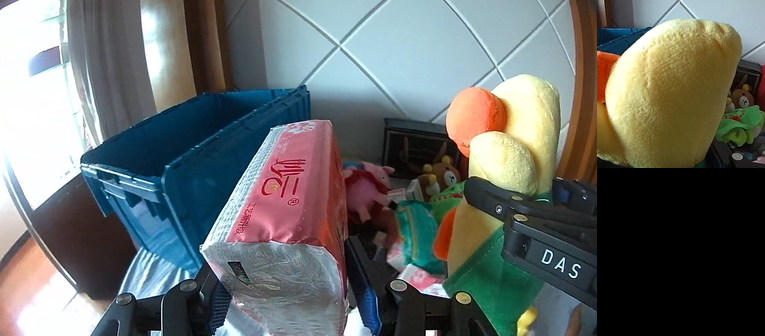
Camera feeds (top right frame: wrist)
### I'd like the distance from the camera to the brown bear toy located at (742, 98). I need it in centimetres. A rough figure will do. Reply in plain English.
The scene depth at the brown bear toy located at (742, 98) is 58 centimeters.

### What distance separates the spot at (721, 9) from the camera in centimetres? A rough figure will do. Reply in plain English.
The image puts the spot at (721, 9) at a depth of 66 centimeters.

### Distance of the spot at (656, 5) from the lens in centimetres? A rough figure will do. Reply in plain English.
The estimated depth of the spot at (656, 5) from the camera is 76 centimeters.

